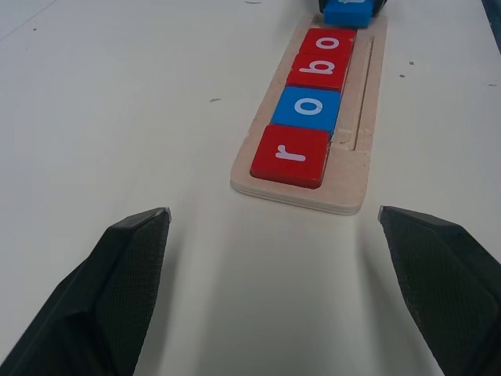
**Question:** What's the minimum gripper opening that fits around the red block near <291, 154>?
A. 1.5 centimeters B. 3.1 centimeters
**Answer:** B

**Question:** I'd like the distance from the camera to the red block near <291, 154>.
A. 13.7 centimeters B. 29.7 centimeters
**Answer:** A

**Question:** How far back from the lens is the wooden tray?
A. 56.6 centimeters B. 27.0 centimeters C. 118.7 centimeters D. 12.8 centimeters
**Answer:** D

